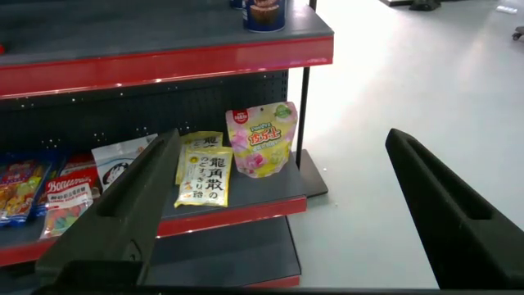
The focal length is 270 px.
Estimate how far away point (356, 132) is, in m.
1.721
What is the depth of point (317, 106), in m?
1.867
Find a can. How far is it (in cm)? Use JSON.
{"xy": [260, 12], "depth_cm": 37.8}
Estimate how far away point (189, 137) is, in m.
0.842
